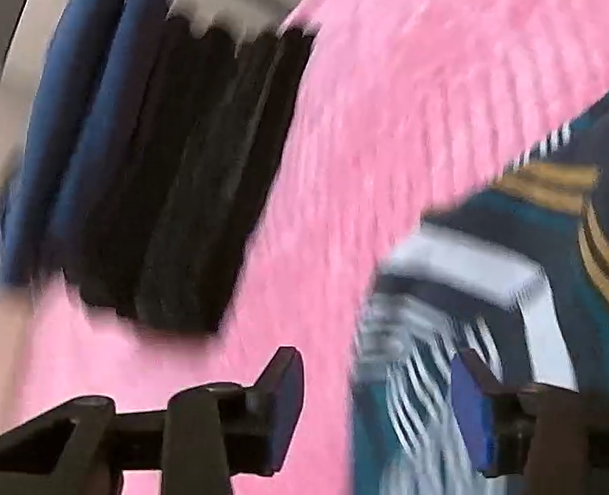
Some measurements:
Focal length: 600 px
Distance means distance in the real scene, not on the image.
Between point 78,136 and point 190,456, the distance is 45 centimeters.
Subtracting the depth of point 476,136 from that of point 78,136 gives 19 centimeters.
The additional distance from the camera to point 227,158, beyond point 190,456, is 43 centimeters.
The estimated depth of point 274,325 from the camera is 43 centimeters.
